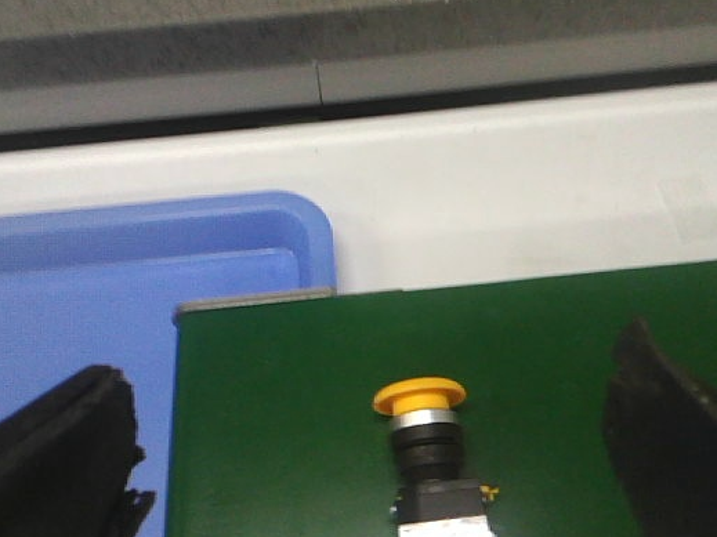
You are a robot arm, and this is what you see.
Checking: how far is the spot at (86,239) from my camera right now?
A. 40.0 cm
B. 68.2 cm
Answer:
A
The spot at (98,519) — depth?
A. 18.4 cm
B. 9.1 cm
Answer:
B
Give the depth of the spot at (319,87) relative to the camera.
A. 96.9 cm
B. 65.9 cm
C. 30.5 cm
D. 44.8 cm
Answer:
D
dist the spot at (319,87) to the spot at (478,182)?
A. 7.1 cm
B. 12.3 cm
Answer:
B
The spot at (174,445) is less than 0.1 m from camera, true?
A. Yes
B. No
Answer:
B
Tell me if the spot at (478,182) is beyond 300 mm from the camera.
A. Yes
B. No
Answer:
A
